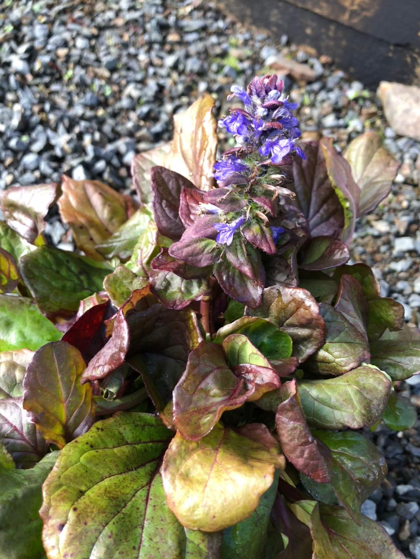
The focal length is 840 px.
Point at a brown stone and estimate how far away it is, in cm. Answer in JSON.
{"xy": [291, 68], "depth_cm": 73.6}
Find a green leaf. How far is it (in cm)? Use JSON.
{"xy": [219, 475], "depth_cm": 35.4}
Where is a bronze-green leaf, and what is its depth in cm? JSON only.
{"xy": [58, 393], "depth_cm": 39.6}
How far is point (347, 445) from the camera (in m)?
0.407
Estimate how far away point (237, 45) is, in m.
0.763
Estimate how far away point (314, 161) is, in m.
0.484
